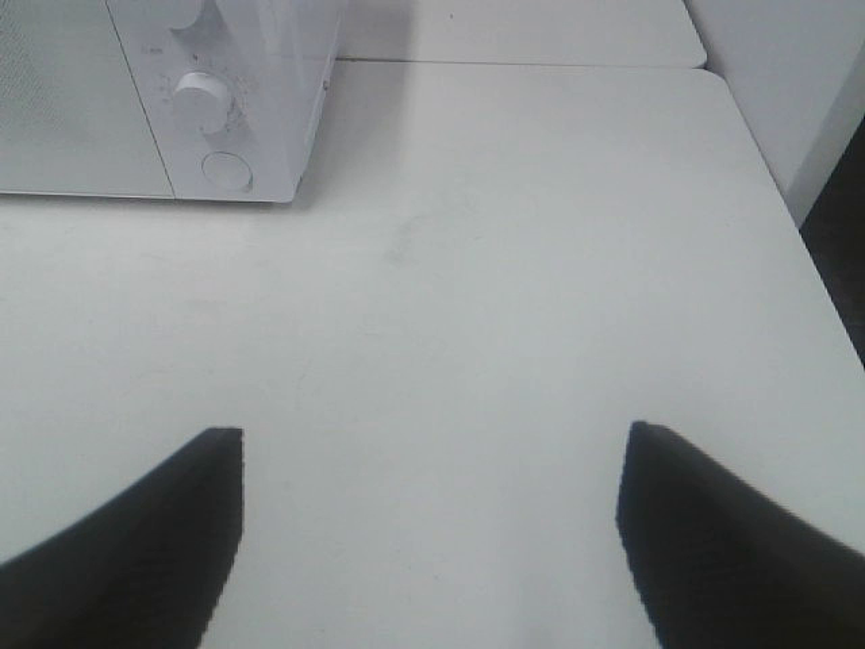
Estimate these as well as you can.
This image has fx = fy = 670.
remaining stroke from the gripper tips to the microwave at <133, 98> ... 38 cm
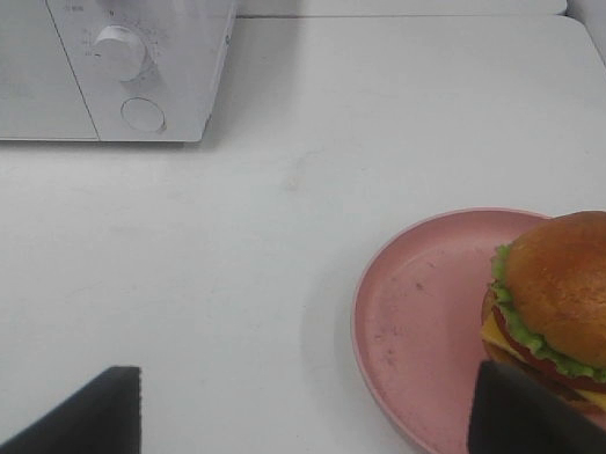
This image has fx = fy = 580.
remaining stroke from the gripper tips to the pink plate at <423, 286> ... 28 cm
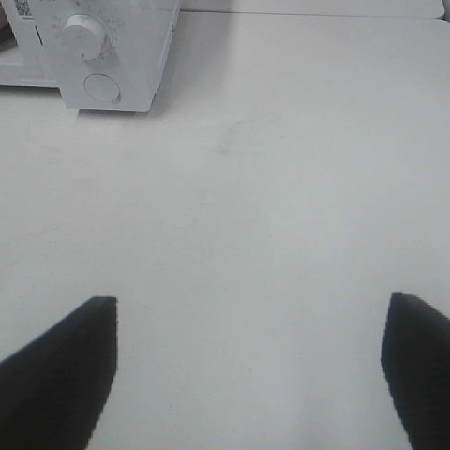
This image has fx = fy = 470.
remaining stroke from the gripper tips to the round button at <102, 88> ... 40 cm
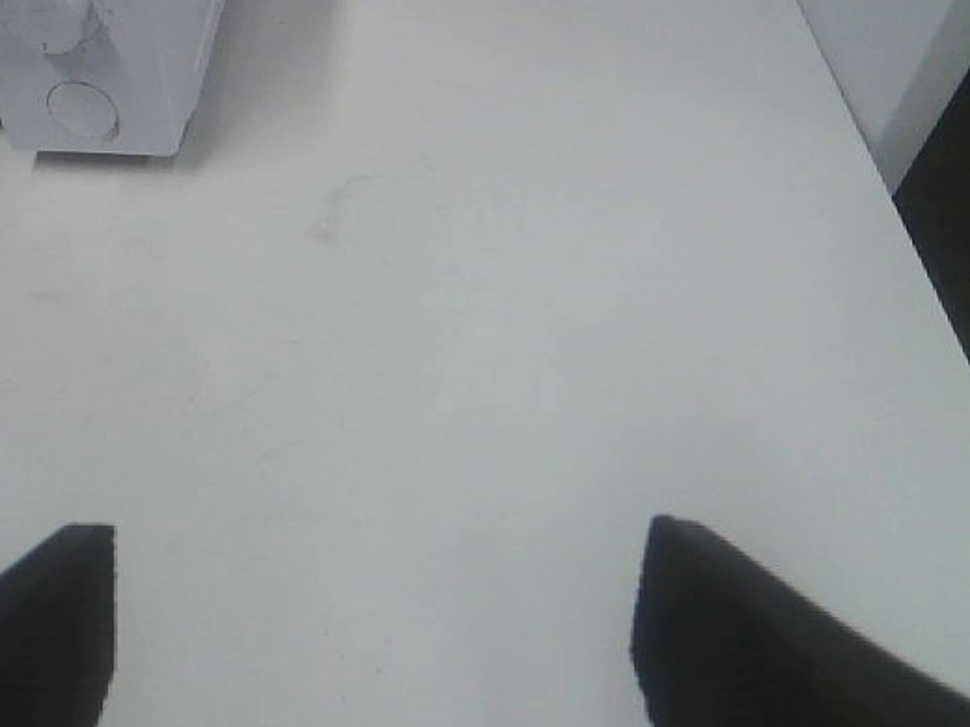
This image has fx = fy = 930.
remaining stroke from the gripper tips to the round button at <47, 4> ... 36 cm
